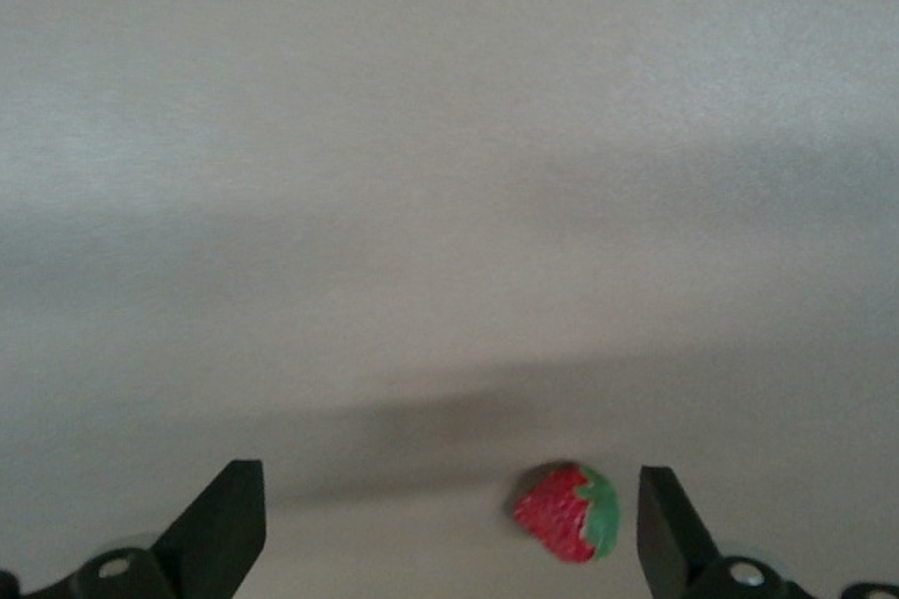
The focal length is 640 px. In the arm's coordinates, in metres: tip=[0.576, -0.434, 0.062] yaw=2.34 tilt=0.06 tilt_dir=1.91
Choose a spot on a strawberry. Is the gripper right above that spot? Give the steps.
Strawberry: at (570, 512)
Where the gripper would land: (453, 414)
Error right in the image ≈ 0.039 m
Error up in the image ≈ -0.029 m
Image right, in the arm's axes = (cos(yaw), sin(yaw)) = (cos(2.34), sin(2.34)) = (-0.696, 0.718)
Image up, in the arm's axes = (-sin(yaw), cos(yaw)) = (-0.718, -0.696)
Move = error right * image right + error up * image up = 0.039 * (-0.696, 0.718) + (-0.029) * (-0.718, -0.696) = (-0.006, 0.048) m
Target = tip + move = (0.576, -0.434) + (-0.006, 0.048) = (0.570, -0.386) m
Length of the move = sqrt((-0.006)^2 + 0.048^2) = 0.048 m
Lined up (within 0.02 m)? 0.048 >= 0.02, so no
